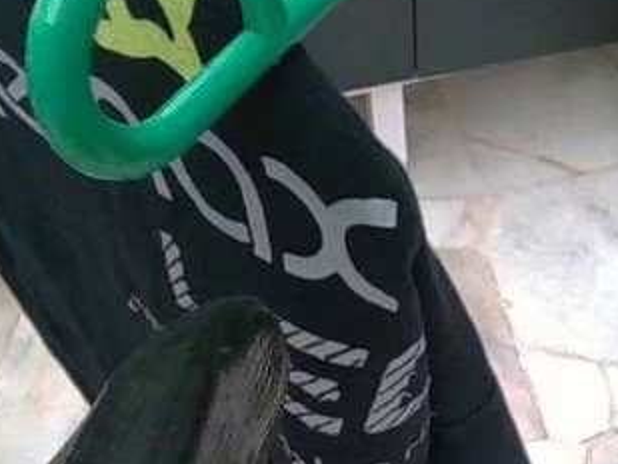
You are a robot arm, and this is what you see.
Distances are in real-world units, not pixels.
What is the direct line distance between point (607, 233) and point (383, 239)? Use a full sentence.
Going straight from point (607, 233) to point (383, 239) covers 32.0 in.
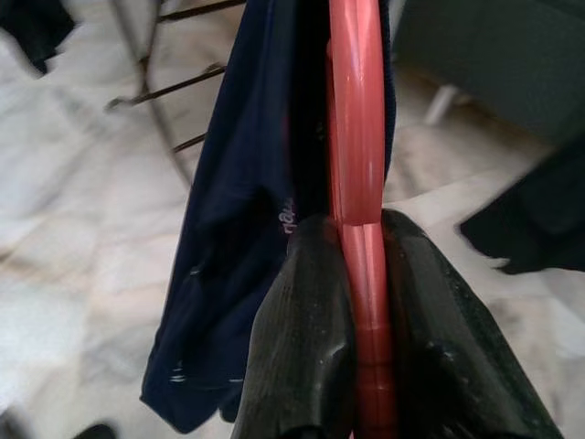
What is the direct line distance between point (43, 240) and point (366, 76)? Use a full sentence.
Going straight from point (43, 240) to point (366, 76) covers 42.1 in.
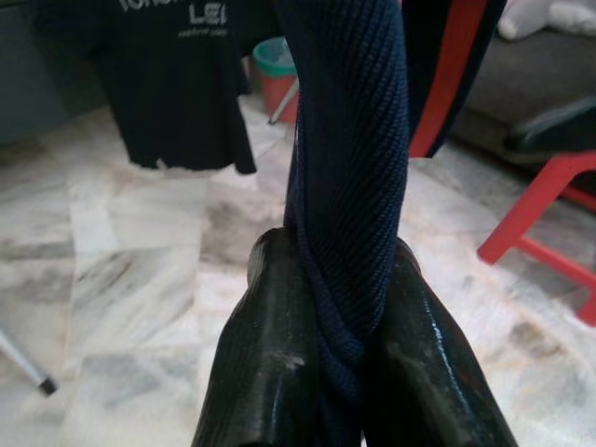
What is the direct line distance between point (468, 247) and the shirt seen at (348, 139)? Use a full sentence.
Going straight from point (468, 247) to the shirt seen at (348, 139) covers 44.9 in.
